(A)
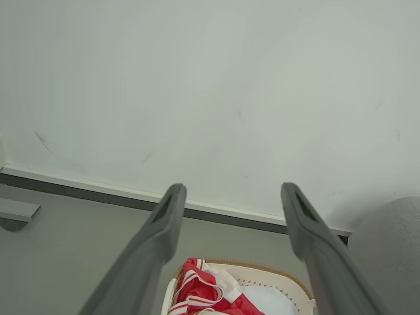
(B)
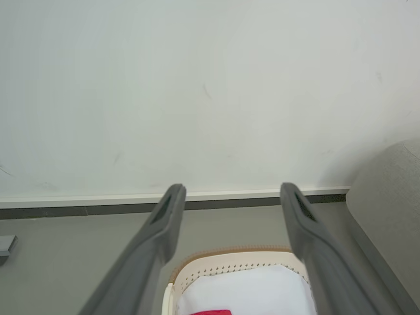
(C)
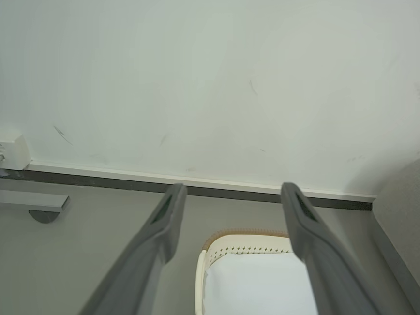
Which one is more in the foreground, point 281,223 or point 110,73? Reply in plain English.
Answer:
It's point 110,73.
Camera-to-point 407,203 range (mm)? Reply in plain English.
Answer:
531 millimeters or so.
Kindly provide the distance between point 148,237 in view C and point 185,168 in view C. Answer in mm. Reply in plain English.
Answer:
Estimated: 635 millimeters.
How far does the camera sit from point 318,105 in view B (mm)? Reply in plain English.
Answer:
It's 581 millimeters away.
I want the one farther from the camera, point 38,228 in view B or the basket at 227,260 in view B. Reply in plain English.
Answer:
The more distant is point 38,228 in view B.
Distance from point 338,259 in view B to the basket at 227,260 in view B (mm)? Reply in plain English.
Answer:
It's about 442 millimeters.
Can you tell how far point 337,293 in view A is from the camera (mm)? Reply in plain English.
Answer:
Estimated at 56 millimeters.
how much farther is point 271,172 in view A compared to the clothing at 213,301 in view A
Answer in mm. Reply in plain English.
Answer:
263 millimeters behind.
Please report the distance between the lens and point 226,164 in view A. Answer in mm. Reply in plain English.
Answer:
Depth: 656 millimeters.
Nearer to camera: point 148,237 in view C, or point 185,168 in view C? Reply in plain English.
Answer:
Looks like point 148,237 in view C.
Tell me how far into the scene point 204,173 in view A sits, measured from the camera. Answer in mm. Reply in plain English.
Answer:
Close to 674 millimeters.
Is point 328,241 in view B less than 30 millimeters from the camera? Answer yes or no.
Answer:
No.
